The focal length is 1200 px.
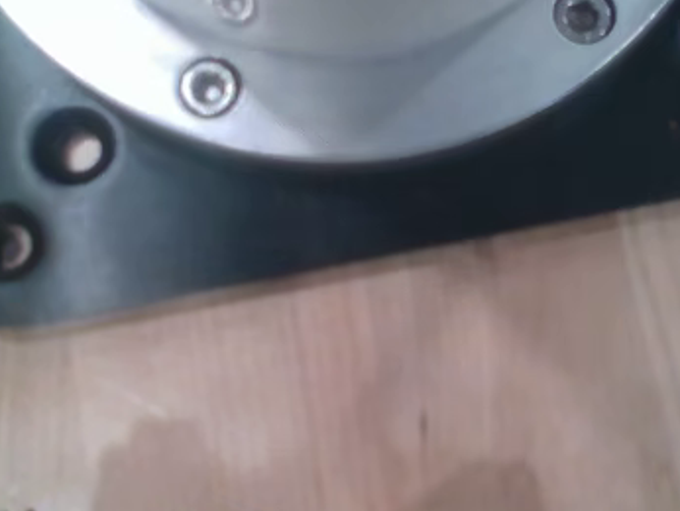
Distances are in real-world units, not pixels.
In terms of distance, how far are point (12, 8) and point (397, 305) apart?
0.230ft

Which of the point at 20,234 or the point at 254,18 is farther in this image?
the point at 20,234

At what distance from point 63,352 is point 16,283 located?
0.49 inches

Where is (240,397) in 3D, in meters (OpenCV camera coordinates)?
(-0.015, 0.021, 0.181)

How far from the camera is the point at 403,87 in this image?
168mm

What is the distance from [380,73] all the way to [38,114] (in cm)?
5.2

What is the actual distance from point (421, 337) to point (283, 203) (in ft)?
0.095

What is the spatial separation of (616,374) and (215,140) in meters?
0.069

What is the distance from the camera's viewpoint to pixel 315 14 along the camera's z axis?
6.19 inches

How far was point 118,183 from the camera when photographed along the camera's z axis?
0.180 meters

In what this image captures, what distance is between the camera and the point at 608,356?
0.179 m

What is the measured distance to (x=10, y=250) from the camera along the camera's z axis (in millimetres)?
183

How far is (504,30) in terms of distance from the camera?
0.550 feet

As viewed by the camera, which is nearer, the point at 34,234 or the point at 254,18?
the point at 254,18

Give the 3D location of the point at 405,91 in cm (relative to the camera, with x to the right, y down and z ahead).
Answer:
(0.9, -2.3, 16.8)

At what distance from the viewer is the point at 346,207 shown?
0.178 m

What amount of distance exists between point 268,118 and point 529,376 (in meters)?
0.055

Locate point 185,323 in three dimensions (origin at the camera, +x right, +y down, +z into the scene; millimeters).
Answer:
(-23, 10, 182)

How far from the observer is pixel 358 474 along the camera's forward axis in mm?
179

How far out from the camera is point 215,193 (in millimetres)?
179
